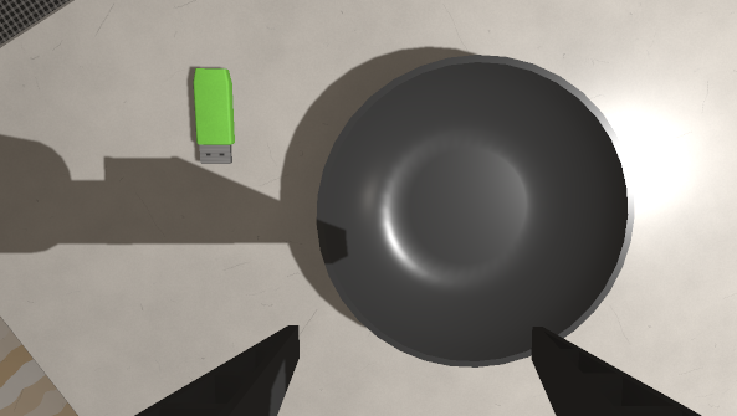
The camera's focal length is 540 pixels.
- Tell me if the surface at column 400, row 385 is nearer to the camera than 20cm. Reply YES or NO.
- NO
- I'd like the distance from the camera to the plug near column 214, row 114. Report lengths in cm.
- ~25.1cm
- please estimate depth for the surface at column 378, row 29
Report lengths in cm.
- ~24.7cm
- Could you estimate how far the bowl near column 475, row 210 is from the camera? Report lengths in cm.
- ~25.7cm
- So how far away from us is the surface at column 518, row 180 in this picture? Report lengths in cm.
- ~25.4cm
- What distance separates the surface at column 633, row 292 from the camera? Report lengths in cm.
- ~26.7cm
- How far away does the surface at column 522, row 183 sit from the point where this was shot? Report lengths in cm.
- ~25.4cm
